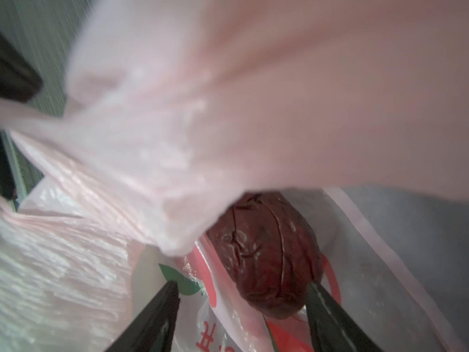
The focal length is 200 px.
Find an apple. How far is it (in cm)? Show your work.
Position in the image: (267, 256)
Edges: (233, 280), (309, 225)
Apparent size = sqrt((309 - 233)^2 + (280 - 225)^2) = 94 px
True size ≈ 5.1 cm
Depth = focal length * true size / apparent size = 200 * 5.1 / 94 = 10.9 cm
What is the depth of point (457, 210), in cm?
12.9
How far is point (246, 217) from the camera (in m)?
0.106
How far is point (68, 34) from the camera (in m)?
0.223
